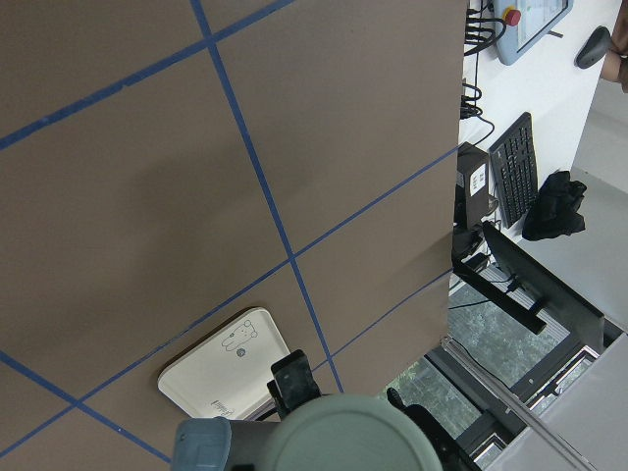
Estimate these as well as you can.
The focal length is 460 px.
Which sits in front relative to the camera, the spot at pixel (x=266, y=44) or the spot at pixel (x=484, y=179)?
the spot at pixel (x=266, y=44)
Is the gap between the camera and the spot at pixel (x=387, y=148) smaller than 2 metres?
yes
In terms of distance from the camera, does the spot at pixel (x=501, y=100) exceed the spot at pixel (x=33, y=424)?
yes
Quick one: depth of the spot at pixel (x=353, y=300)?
0.991 metres
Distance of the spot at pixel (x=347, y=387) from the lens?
1.244 metres
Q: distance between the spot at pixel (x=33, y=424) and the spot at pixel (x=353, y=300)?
0.610 metres
